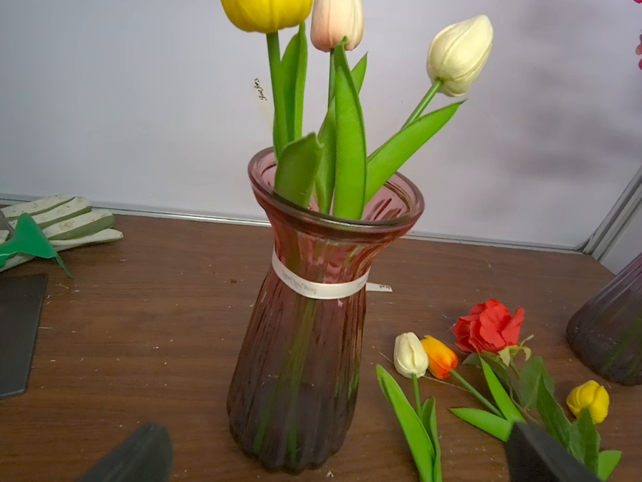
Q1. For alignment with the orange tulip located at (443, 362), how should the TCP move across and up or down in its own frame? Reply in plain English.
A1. The in-plane displacement from the gripper axis to the orange tulip located at (443, 362) amounts to 11.7 cm to the right and 19.9 cm down.

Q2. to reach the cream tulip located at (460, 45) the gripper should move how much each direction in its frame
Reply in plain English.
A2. It's 7.5 cm to the right, 8.5 cm up and 16.8 cm forward.

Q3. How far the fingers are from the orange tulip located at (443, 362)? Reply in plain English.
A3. My estimate: 31.4 cm.

